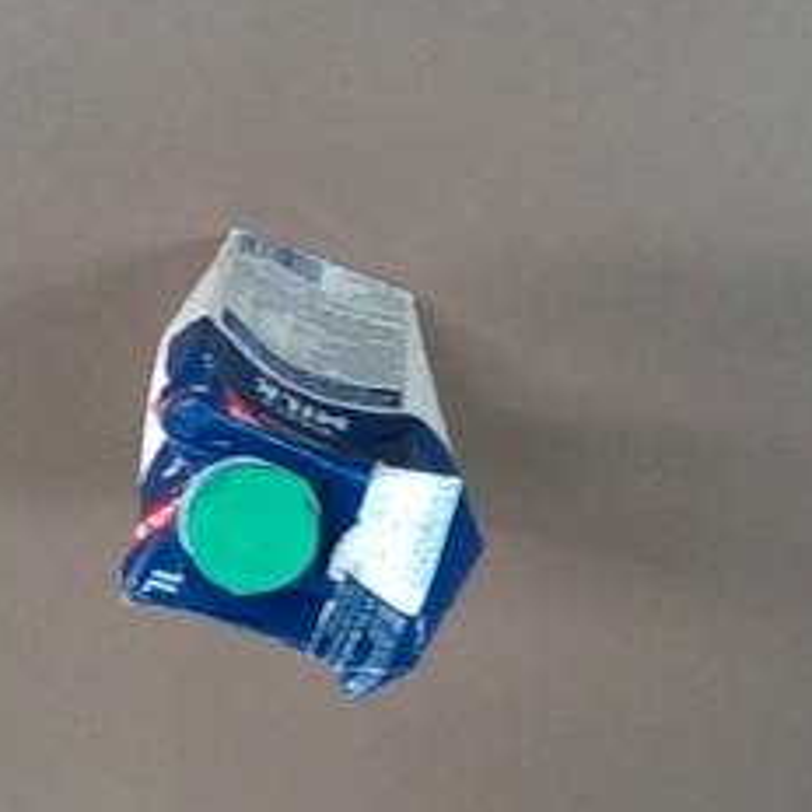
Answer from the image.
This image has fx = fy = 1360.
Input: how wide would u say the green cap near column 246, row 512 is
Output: 3.3 centimetres
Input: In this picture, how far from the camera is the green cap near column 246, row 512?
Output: 32.4 centimetres
